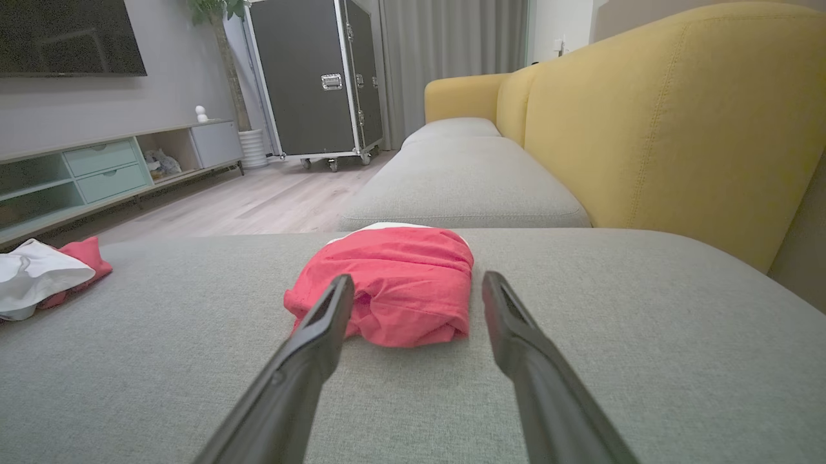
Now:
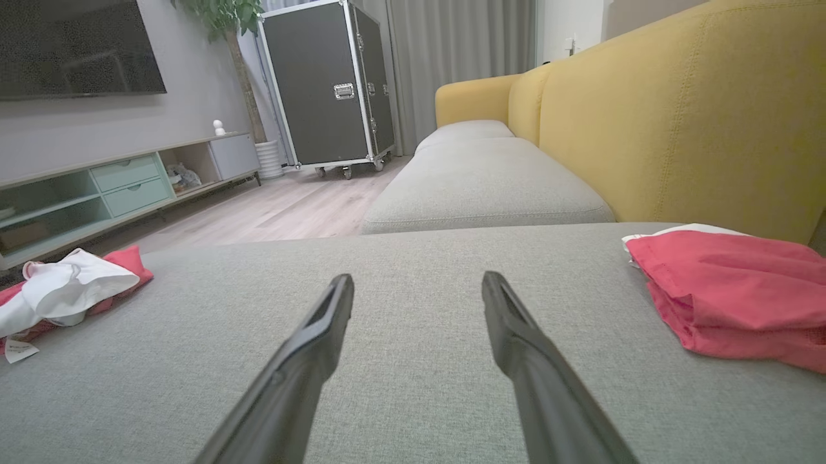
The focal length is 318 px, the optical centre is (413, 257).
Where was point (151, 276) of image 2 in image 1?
[109, 269]
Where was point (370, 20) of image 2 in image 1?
[360, 11]
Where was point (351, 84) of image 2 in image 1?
[339, 74]
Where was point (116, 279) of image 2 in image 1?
[70, 272]
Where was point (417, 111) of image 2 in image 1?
[407, 105]
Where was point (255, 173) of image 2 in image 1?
[238, 162]
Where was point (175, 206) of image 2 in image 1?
[153, 194]
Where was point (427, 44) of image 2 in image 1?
[418, 37]
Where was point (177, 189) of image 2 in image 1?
[155, 176]
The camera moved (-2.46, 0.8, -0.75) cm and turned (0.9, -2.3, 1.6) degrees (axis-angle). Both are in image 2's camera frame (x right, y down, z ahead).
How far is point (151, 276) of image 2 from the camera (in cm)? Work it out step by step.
Same point in image 1: (109, 269)
Lens distortion: too large to triangulate
Estimated depth: about 44.8 cm
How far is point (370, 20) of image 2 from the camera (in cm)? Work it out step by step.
Same point in image 1: (360, 11)
Lens distortion: small
Without the rotation = (360, 11) rotated by (-0.9, 2.3, -1.6) degrees = (367, 22)
Parallax in x = 367 - 370 = -3 px, too small to triangulate
Estimated depth: about 272.6 cm
